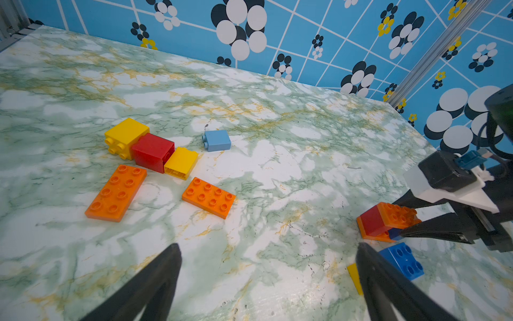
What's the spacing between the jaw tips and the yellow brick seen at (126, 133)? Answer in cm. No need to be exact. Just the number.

25

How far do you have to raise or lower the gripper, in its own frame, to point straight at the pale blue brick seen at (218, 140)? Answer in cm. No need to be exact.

down by 4

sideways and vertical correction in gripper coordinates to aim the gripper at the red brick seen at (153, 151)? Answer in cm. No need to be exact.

left by 15 and down by 2

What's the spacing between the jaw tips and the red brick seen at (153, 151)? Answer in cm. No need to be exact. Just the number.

21

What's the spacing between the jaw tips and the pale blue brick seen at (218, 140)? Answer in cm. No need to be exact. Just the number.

24

